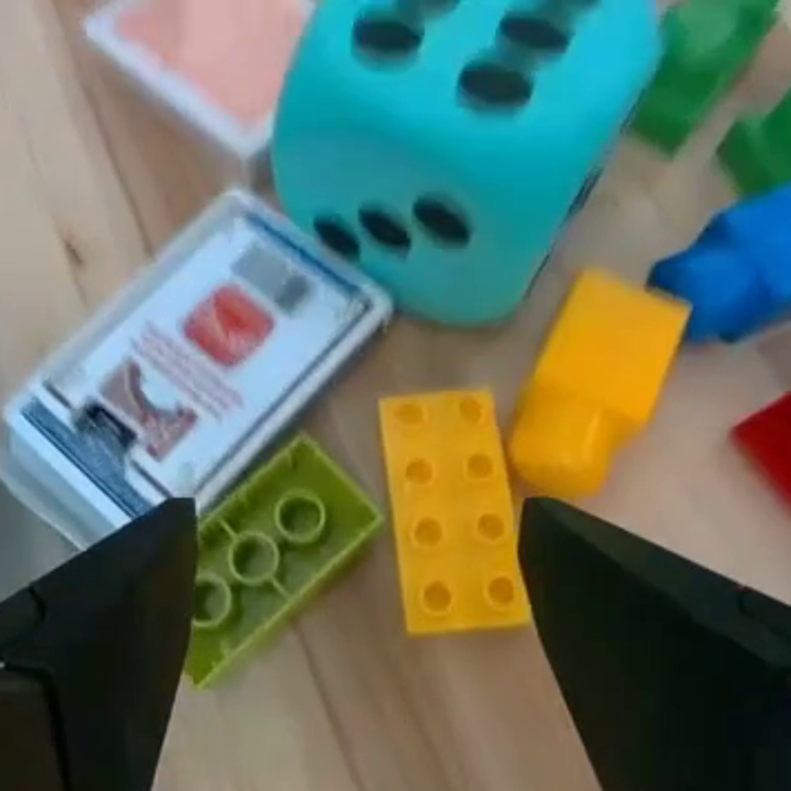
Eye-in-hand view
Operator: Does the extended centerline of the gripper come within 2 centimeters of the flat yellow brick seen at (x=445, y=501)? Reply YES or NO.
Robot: NO
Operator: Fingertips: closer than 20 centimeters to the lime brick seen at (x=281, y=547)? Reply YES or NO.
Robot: YES
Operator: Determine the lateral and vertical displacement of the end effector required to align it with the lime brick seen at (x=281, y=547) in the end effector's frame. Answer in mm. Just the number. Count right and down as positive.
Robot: -16, 43
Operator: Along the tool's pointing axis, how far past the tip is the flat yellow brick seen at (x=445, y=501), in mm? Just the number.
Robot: 74
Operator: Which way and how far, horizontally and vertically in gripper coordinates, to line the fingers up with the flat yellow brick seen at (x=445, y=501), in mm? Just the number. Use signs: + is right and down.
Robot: 27, 33
